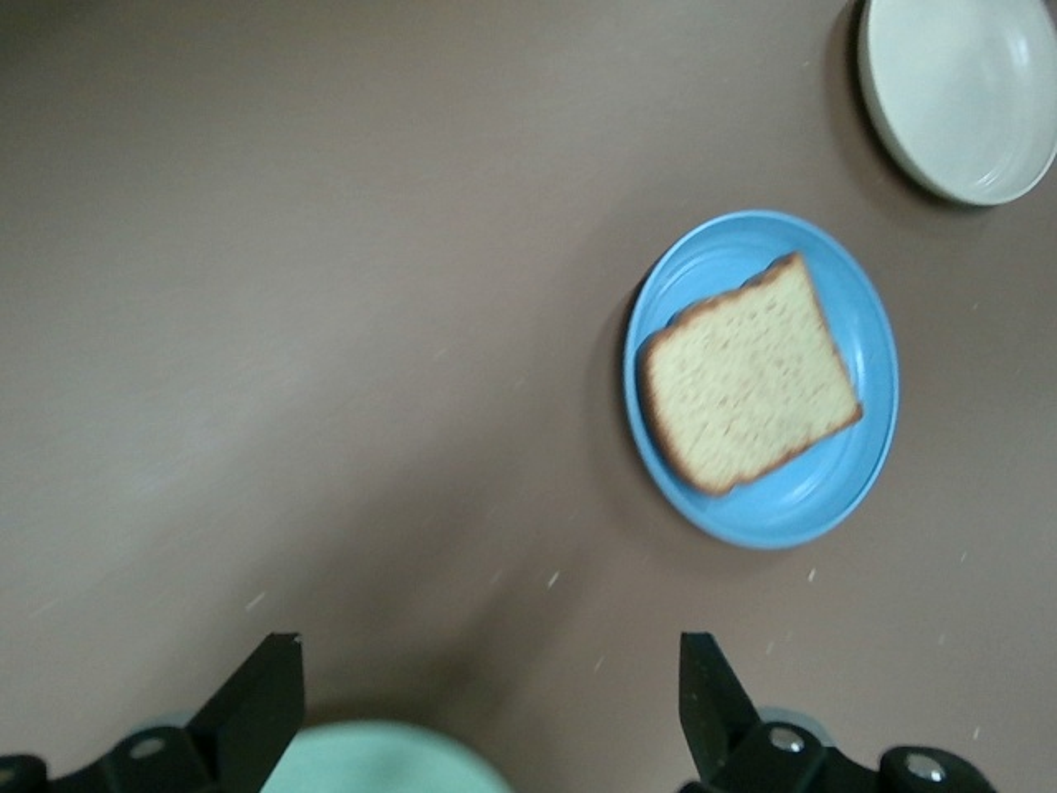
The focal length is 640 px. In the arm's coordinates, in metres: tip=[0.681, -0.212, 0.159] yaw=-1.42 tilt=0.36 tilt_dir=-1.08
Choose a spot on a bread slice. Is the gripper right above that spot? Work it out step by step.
Bread slice: at (744, 380)
Spot straight below the gripper: (402, 539)
Gap right in the image ~ 0.196 m
Gap up in the image ~ 0.079 m
Image right, in the arm's axes = (cos(yaw), sin(yaw)) = (cos(-1.42), sin(-1.42)) = (0.150, -0.989)
Image up, in the arm's axes = (-sin(yaw), cos(yaw)) = (0.989, 0.150)
Move = gap right * image right + gap up * image up = 0.196 * (0.150, -0.989) + 0.079 * (0.989, 0.150) = (0.108, -0.182) m
New position = tip + move = (0.681, -0.212) + (0.108, -0.182) = (0.789, -0.394) m
Length of the move = sqrt(0.108**2 + (-0.182)**2) = 0.212 m
Lined up (within 0.02 m)? 0.212 >= 0.02, so no
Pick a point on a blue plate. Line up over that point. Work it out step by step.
Blue plate: at (801, 499)
Spot straight below the gripper: (402, 539)
Gap right in the image ~ 0.245 m
Gap up in the image ~ 0.006 m
Image right, in the arm's axes = (cos(yaw), sin(yaw)) = (cos(-1.42), sin(-1.42)) = (0.150, -0.989)
Image up, in the arm's axes = (-sin(yaw), cos(yaw)) = (0.989, 0.150)
Move = gap right * image right + gap up * image up = 0.245 * (0.150, -0.989) + 0.006 * (0.989, 0.150) = (0.043, -0.241) m
New position = tip + move = (0.681, -0.212) + (0.043, -0.241) = (0.724, -0.453) m
Length of the move = sqrt(0.043**2 + (-0.241)**2) = 0.245 m
Lined up to begin with (within 0.02 m)? 0.245 >= 0.02, so no
